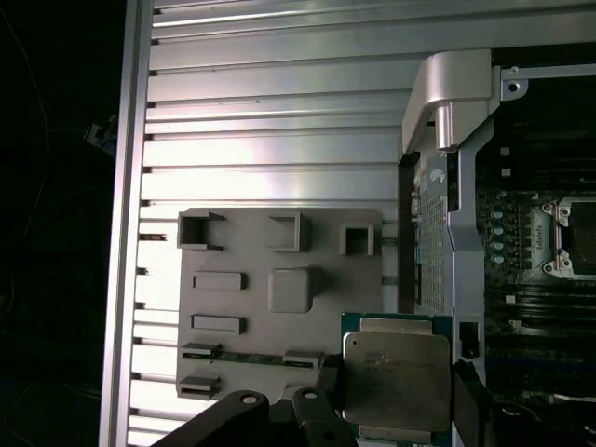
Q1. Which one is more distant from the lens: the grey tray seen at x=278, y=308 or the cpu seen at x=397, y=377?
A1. The grey tray, by depth.

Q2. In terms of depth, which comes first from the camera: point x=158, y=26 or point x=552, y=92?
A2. Point x=552, y=92 is in front.

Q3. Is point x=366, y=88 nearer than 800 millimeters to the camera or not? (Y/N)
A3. Y

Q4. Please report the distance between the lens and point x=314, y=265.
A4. It's 372 millimeters away.

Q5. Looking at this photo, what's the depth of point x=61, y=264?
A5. Somewhere near 1204 millimeters.

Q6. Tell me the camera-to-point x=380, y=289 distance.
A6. 360 millimeters, roughly.

